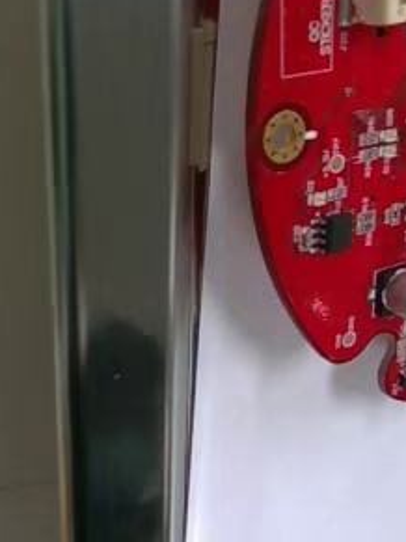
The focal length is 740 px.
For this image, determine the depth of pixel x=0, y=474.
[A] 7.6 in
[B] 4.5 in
B

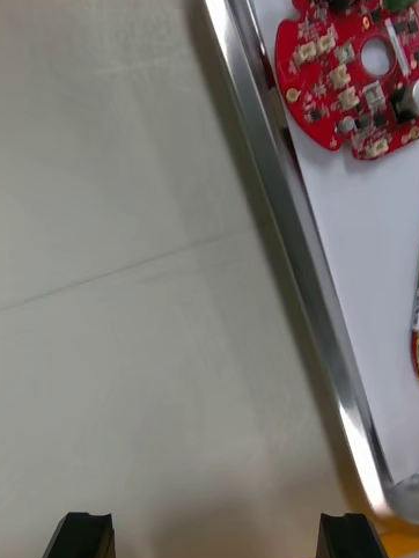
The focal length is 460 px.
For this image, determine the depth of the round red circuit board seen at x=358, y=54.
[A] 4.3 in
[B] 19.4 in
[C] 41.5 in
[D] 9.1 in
D

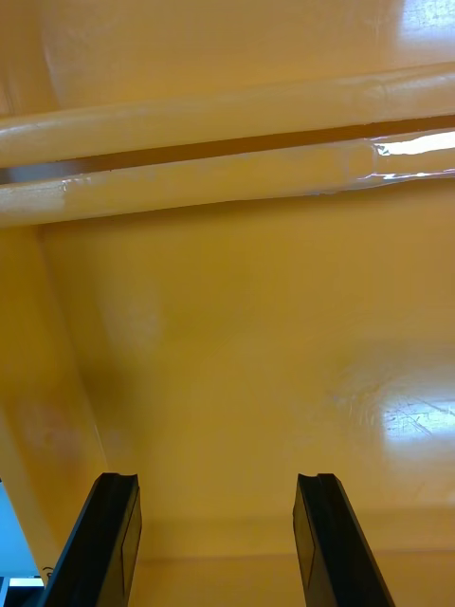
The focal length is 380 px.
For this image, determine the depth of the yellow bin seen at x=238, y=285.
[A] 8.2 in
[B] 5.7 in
A

